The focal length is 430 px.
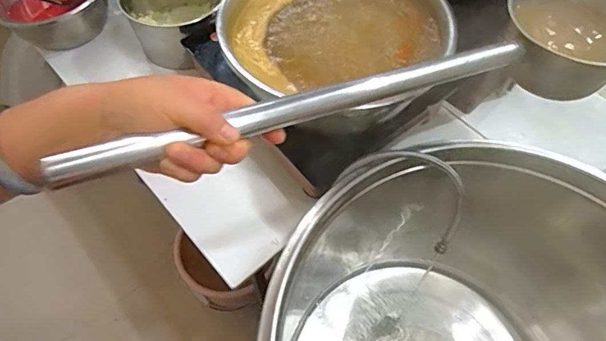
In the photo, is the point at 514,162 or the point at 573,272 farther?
the point at 573,272

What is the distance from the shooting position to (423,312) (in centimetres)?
110.1

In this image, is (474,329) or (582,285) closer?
(582,285)

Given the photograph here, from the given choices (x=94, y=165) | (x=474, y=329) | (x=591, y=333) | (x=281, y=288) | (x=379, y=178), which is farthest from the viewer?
(x=474, y=329)

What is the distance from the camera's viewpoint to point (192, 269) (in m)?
1.14

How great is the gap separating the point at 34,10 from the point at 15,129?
0.84 meters

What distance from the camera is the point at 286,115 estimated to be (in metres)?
0.35

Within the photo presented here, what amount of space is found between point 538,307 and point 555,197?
26.1 centimetres

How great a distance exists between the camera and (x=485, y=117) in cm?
87.3

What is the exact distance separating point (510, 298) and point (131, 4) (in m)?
1.09

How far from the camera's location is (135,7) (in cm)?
94.2

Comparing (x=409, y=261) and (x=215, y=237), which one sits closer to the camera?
(x=215, y=237)

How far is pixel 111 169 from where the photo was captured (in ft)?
0.98

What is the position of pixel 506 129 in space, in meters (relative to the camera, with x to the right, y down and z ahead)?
(0.416, -0.085, 0.880)

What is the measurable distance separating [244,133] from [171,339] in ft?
4.77

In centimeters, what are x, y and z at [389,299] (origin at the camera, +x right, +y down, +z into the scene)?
(22.6, 33.9, 113.3)

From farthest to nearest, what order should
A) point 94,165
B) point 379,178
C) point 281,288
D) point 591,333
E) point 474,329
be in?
point 474,329 > point 591,333 > point 379,178 > point 281,288 > point 94,165

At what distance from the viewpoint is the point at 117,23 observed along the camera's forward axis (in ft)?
3.36

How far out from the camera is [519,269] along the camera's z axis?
40.00 inches

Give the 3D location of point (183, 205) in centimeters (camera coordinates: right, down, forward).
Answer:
(-21.1, 6.1, 76.1)

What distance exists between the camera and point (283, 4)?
726 mm

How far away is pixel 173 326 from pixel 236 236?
1.05 m

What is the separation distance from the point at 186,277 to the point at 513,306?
0.82 m
